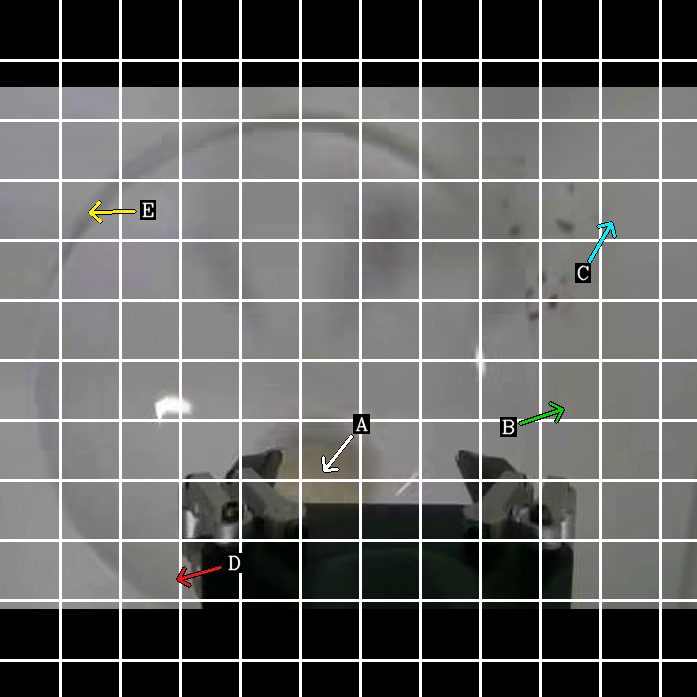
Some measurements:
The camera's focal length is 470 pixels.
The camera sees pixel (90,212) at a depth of 11.4 inches.
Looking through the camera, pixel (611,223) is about 13.8 inches away.
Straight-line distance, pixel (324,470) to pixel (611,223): 11.1 inches.
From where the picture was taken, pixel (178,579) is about 12.1 inches away.
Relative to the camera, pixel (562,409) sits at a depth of 14.1 inches.
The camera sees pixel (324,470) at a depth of 12.8 inches.
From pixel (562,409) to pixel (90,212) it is 14.1 inches.
